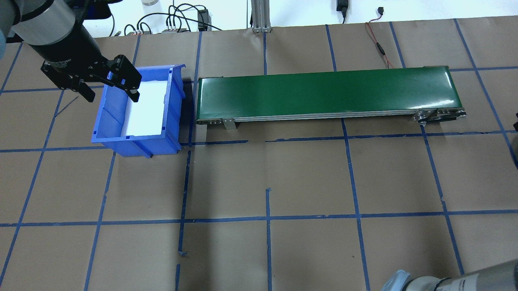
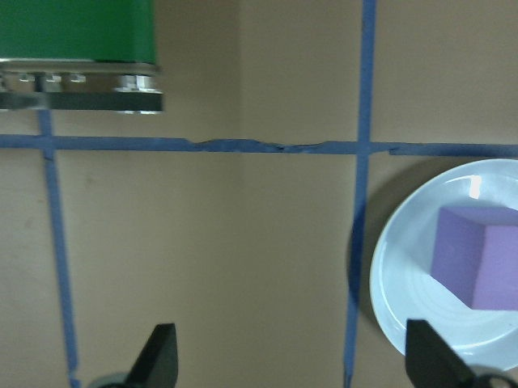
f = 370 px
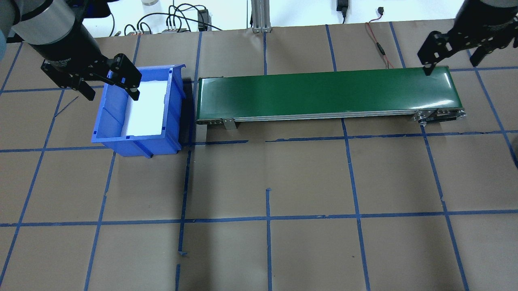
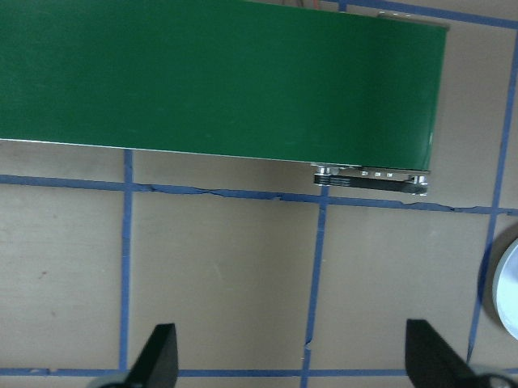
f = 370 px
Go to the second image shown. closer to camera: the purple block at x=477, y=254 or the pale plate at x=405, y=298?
The purple block.

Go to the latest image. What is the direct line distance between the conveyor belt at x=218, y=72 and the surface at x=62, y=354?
About 40.2 centimeters.

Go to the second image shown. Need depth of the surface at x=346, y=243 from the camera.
About 31.7 centimeters.

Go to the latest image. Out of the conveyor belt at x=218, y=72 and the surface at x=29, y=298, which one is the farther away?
The surface at x=29, y=298.

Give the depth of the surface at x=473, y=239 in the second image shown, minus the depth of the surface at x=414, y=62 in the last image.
-12.2 centimeters.

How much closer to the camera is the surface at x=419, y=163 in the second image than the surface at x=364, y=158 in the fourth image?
9.7 centimeters.

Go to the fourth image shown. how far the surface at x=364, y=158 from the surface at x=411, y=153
About 5.4 centimeters.

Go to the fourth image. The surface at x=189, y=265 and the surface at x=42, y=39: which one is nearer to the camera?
The surface at x=42, y=39.

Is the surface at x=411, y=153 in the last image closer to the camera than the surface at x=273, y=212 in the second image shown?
Nope.

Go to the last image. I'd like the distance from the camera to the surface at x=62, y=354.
About 47.4 centimeters.

